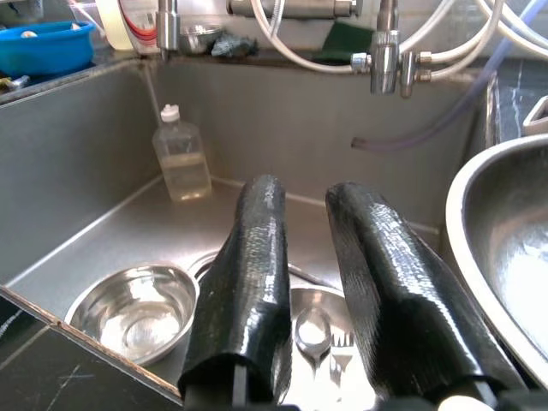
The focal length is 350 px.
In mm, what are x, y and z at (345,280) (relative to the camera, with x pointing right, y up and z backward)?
(20, -22, -94)

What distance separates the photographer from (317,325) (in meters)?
0.391

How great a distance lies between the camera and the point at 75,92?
0.510 meters

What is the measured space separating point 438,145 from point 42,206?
1.846ft

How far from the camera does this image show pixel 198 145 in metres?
0.580

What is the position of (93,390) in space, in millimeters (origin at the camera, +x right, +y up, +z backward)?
(-61, -65, -114)

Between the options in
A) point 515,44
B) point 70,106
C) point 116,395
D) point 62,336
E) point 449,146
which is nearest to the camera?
point 116,395

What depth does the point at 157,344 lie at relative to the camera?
1.294 feet

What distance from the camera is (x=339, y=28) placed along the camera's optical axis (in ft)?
1.546

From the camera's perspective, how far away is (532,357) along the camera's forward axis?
75mm

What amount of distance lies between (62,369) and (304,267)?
1.246 ft

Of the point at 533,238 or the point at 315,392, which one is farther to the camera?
the point at 315,392

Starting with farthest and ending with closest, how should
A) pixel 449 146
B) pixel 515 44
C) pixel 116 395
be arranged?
1. pixel 449 146
2. pixel 515 44
3. pixel 116 395

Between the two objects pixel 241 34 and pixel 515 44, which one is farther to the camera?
pixel 241 34

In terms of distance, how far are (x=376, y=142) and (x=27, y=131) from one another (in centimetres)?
48.1

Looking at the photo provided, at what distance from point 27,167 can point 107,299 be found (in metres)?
0.223

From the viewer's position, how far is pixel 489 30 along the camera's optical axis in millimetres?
285

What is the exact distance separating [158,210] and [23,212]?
0.651 ft

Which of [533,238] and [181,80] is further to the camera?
[181,80]

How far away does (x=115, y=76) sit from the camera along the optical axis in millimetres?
561

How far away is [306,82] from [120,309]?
0.391m

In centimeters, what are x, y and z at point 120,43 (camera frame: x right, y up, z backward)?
(-28.8, 29.2, -63.1)

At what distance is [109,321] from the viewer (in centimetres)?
41.5
